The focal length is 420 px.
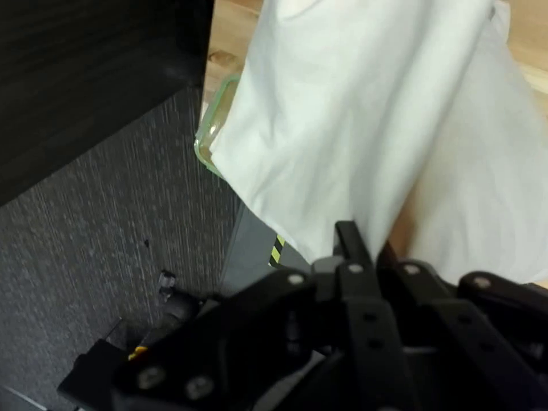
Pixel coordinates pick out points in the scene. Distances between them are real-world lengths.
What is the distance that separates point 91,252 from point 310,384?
3215mm

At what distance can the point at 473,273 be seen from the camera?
0.122 m

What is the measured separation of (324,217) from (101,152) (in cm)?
246.3

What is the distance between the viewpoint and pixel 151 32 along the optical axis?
3.058ft

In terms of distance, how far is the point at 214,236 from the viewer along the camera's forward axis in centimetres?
248.4

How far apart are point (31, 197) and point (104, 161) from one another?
817mm

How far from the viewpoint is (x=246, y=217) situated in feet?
7.566

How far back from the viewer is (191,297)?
2.895 metres

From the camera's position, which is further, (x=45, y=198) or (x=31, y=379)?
(x=31, y=379)

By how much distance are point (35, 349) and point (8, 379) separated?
1.178 meters

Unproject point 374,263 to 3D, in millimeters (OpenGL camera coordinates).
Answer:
(33, -19, -138)

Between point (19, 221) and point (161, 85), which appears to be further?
point (19, 221)

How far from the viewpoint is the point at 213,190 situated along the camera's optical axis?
7.494 feet

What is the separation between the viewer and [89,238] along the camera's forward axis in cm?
292.8

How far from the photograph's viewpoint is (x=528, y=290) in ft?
0.380

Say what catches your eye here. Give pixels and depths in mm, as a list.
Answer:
- bag [341, 125]: 169 mm

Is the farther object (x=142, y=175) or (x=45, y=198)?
(x=45, y=198)

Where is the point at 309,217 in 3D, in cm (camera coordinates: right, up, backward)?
(1.5, -0.5, -18.2)
